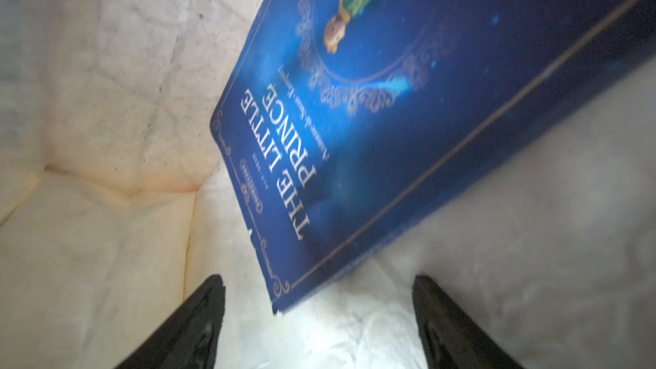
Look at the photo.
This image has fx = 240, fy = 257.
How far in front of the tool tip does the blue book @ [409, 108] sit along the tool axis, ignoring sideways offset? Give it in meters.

Roughly 0.021 m.

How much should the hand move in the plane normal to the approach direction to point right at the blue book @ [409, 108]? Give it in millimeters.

Right: 31 mm, then up: 62 mm.

